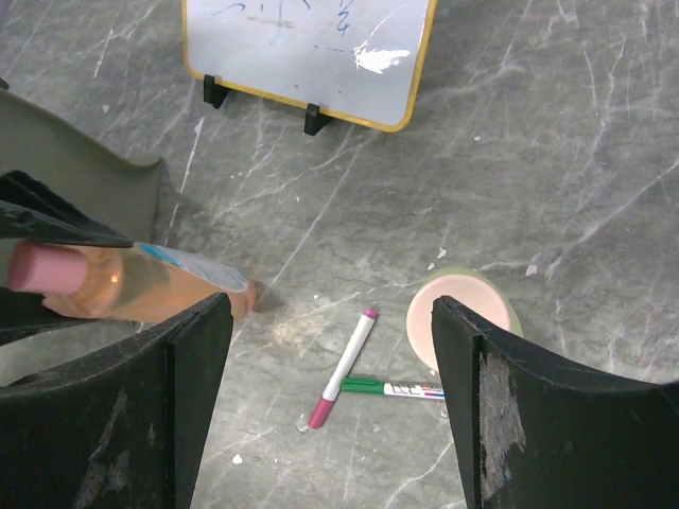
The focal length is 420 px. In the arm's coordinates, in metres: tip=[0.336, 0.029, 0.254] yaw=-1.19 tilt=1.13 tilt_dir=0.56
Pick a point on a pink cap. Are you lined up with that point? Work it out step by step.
Pink cap: at (40, 267)
Going straight down, the gripper lands at: (439, 325)
Error right in the picture ≈ -0.193 m
Error up in the picture ≈ 0.026 m
Picture right, in the arm's axes = (cos(yaw), sin(yaw)) = (cos(-1.19), sin(-1.19)) = (0.372, -0.928)
Picture up, in the arm's axes = (-sin(yaw), cos(yaw)) = (0.928, 0.372)
Move = error right × picture right + error up × picture up = -0.193 × (0.372, -0.928) + 0.026 × (0.928, 0.372) = (-0.048, 0.189) m
Target = tip + move = (0.336, 0.029) + (-0.048, 0.189) = (0.288, 0.218) m
Distance to move = √((-0.048)² + 0.189²) = 0.195 m
Lined up (within 0.02 m)? 0.195 ≥ 0.02, so no
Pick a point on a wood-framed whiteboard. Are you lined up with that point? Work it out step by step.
Wood-framed whiteboard: at (347, 57)
Going straight down, the gripper lands at: (439, 325)
Error right in the picture ≈ -0.067 m
Error up in the picture ≈ 0.251 m
Picture right, in the arm's axes = (cos(yaw), sin(yaw)) = (cos(-1.19), sin(-1.19)) = (0.372, -0.928)
Picture up, in the arm's axes = (-sin(yaw), cos(yaw)) = (0.928, 0.372)
Move = error right × picture right + error up × picture up = -0.067 × (0.372, -0.928) + 0.251 × (0.928, 0.372) = (0.208, 0.156) m
Target = tip + move = (0.336, 0.029) + (0.208, 0.156) = (0.544, 0.185) m
Distance to move = √(0.208² + 0.156²) = 0.260 m
Lined up (within 0.02 m)? 0.260 ≥ 0.02, so no
